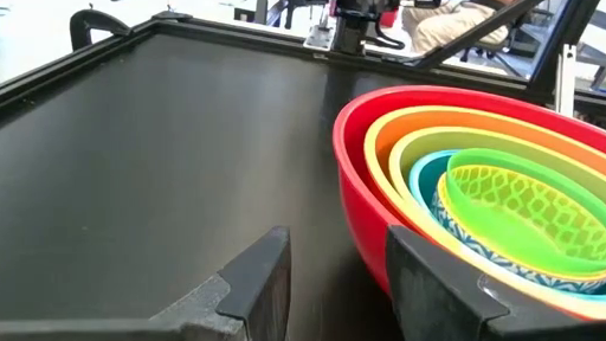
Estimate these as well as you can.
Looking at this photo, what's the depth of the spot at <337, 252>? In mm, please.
309 millimetres

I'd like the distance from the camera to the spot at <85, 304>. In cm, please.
23.9 centimetres

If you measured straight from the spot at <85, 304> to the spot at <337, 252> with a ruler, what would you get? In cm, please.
18.1 centimetres

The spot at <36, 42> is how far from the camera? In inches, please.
110.4 inches

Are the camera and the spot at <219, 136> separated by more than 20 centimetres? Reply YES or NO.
YES

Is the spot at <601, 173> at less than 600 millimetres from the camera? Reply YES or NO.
YES

